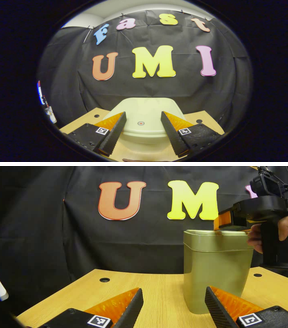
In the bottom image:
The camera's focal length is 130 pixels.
- Compute the depth of the wooden table seen at x=160, y=326 in camera coordinates.
- 28.1cm
- Which sits closer to the camera, the spot at pixel x=124, y=276 or the bin seen at x=216, y=271, in this frame?
- the bin seen at x=216, y=271
- How far is the spot at pixel x=81, y=289 from where the picture was taken?
- 47.7cm
- Which one is closer to the lens, the spot at pixel x=272, y=282 or the spot at pixel x=254, y=310, in this image?
- the spot at pixel x=254, y=310
- Tell which is farther away: the spot at pixel x=158, y=224 or the spot at pixel x=230, y=263.
- the spot at pixel x=158, y=224
- The wooden table seen at x=160, y=326 to the bin seen at x=216, y=271, how far?
- 21.8cm
